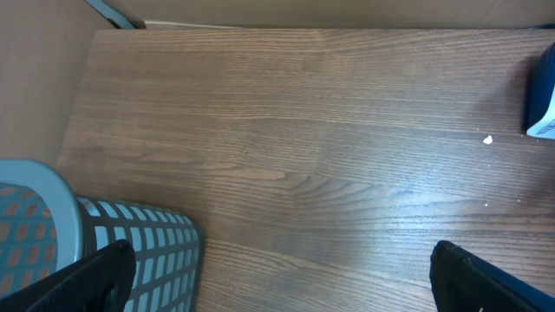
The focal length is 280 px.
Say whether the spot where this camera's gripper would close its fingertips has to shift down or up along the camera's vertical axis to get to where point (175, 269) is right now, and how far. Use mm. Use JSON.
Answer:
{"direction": "down", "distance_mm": 104}

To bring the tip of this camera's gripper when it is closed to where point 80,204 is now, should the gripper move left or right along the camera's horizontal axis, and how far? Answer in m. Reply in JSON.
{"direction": "left", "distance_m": 0.143}

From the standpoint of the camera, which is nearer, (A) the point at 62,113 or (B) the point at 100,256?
(B) the point at 100,256

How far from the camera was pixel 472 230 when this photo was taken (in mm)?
373

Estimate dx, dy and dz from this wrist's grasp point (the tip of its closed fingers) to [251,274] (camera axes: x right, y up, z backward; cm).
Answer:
(-4.1, -14.4, -33.2)

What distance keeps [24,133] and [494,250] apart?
2.561 feet

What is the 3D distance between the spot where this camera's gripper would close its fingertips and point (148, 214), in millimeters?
270

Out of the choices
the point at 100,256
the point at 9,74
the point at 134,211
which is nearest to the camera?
the point at 100,256

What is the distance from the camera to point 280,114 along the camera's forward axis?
469 millimetres

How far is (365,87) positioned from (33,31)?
589 millimetres

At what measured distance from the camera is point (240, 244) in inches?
17.31

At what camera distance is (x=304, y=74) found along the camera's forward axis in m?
0.47

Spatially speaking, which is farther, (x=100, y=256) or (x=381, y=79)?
(x=381, y=79)

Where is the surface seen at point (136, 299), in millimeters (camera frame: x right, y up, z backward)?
(-140, -139, -273)

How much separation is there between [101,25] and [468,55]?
0.72 m

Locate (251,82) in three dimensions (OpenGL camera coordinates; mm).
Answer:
(-50, 131, -493)

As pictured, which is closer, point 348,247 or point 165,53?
point 348,247

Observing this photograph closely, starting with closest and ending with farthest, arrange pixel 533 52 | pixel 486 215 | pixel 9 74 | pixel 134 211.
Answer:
pixel 134 211 < pixel 486 215 < pixel 533 52 < pixel 9 74

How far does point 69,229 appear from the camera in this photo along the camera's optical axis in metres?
0.19

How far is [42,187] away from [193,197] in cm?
27.8

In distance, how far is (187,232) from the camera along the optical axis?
38.5cm

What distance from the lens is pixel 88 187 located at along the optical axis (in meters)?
0.53

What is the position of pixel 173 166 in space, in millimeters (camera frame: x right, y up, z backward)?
(-187, -17, -495)

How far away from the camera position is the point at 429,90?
1.379 ft

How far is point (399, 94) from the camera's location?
1.411 feet

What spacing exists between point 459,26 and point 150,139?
1.797 ft

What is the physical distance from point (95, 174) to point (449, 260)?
0.60m
